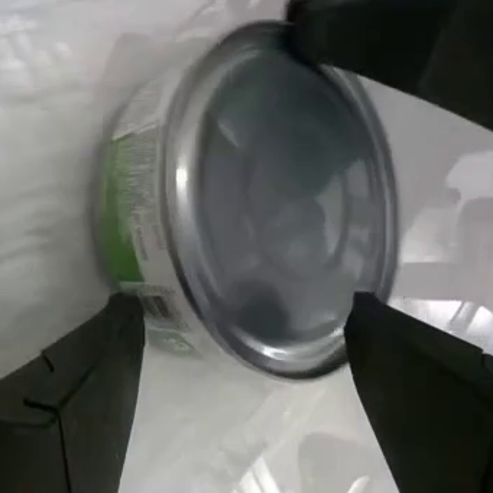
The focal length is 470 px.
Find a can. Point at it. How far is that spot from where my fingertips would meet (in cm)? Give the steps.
Where the fingertips would meet: at (242, 319), depth ≈ 11.0 cm
Can: at (245, 217), depth ≈ 11.1 cm
Ahead = object depth - fingertip depth = 11.1 - 11.0 = 0.1 cm
Right of the fingertips ≈ 0.1 cm
Down from the fingertips ≈ -2.4 cm
Straight-line distance = sqrt(ahead^2 + right^2 + down^2) = sqrt(0.1^2 + 0.1^2 + (-2.4)^2) = 2.4 cm
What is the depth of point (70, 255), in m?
0.111
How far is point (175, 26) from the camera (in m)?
0.134
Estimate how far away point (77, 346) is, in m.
0.077
